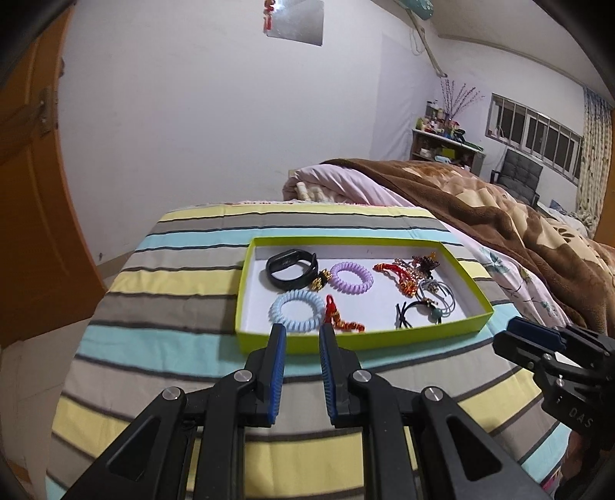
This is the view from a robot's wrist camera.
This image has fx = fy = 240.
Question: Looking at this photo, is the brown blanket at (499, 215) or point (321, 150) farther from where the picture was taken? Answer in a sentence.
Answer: Point (321, 150) is deeper.

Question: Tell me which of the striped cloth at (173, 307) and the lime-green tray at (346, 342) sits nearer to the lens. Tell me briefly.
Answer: The lime-green tray, I think.

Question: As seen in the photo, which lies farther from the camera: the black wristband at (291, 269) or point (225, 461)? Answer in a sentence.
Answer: The black wristband at (291, 269) is deeper.

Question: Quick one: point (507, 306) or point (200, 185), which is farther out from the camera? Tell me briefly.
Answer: Probably point (200, 185).

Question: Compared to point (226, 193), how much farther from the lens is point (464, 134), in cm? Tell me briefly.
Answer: Roughly 56 cm.

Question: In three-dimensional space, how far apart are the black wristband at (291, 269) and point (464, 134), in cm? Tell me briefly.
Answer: Roughly 273 cm in a straight line.

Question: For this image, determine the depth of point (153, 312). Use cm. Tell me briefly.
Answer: Close to 22 cm.

